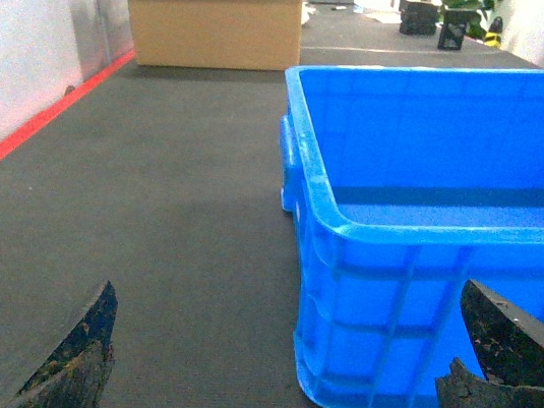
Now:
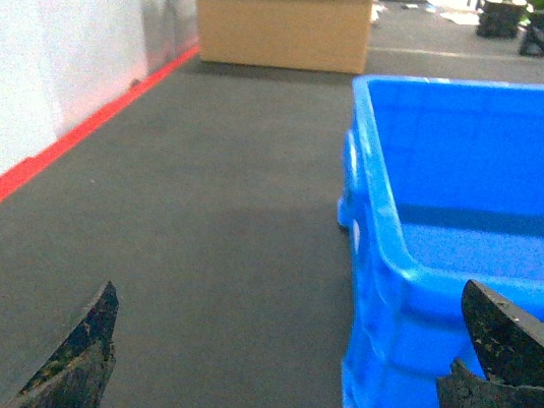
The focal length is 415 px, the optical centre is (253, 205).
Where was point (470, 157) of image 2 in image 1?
[397, 137]
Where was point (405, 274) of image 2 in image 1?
[338, 231]
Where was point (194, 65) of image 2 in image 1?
[130, 70]
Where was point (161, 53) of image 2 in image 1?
[95, 59]
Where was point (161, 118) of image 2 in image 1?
[99, 123]
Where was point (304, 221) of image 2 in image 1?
[250, 210]
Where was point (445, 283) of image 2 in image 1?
[375, 233]
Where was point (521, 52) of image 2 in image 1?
[439, 46]
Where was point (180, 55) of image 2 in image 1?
[115, 60]
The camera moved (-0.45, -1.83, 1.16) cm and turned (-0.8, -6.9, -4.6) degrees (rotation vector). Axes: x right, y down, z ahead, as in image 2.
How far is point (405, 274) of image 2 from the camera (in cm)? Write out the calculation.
In image 1: (338, 231)
Lens distortion: small
With the camera's turn undone = (338, 231) rotated by (0.8, 6.9, 4.6) degrees = (389, 235)
Disparity in y = 235 - 274 = -39 px
Pixels from centre = 235 - 205 = 30 px
Depth = (focal length × move down - pixels from centre × move ahead) / disparity = (415 × (-1.83) - 30 × 1.16) / (-39) = (-759.45 - 34.8) / (-39) = -794.25 / (-39) = 20.4 cm
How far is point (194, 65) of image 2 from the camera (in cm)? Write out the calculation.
In image 1: (130, 70)
Lens distortion: small
With the camera's turn undone = (130, 70) rotated by (0.8, 6.9, 4.6) degrees = (193, 60)
Disparity in y = 60 - 65 = -5 px, too small to triangulate
Depth ≈ 113.5 cm
